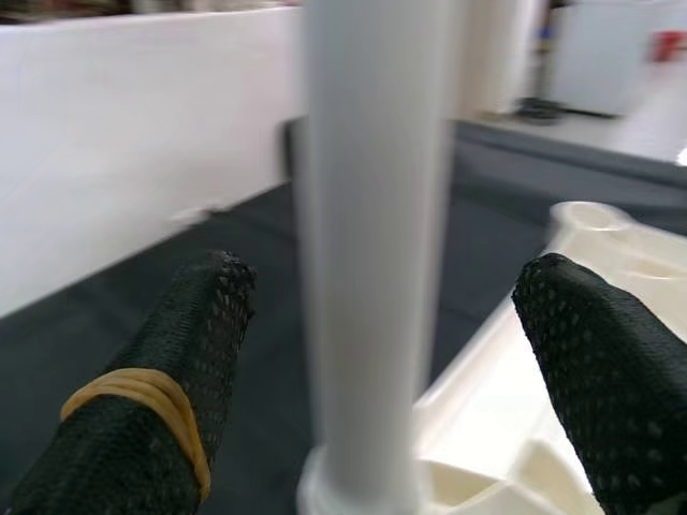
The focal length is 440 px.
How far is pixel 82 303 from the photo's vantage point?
37.2 cm

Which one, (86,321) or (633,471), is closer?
(633,471)

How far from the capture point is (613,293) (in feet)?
0.256

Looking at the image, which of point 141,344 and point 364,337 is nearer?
point 141,344

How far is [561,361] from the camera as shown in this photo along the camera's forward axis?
0.263ft

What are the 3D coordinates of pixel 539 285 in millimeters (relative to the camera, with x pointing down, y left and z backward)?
(7, -40, -89)

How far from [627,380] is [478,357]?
247 mm

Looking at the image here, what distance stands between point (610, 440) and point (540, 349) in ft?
0.075

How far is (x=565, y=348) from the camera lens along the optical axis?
0.260 ft

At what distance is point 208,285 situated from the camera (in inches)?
3.17

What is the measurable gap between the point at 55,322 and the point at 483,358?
33.8cm

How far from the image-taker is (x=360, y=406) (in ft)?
0.563

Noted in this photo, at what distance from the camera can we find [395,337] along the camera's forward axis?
155 mm

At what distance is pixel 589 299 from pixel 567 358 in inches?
0.45

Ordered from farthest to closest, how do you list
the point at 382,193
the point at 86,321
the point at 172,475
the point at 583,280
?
1. the point at 86,321
2. the point at 382,193
3. the point at 583,280
4. the point at 172,475

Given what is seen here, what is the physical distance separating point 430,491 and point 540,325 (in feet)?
0.596

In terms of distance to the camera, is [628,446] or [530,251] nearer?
[628,446]

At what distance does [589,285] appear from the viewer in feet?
0.265

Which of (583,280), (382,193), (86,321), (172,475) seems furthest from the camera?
(86,321)

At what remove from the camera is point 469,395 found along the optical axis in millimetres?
278

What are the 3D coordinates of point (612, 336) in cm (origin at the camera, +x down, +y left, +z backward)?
(1.4, -4.4, -7.0)

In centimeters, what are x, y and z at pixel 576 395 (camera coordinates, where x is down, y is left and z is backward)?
(2.5, -4.1, -7.5)

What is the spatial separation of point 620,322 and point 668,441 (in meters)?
0.019
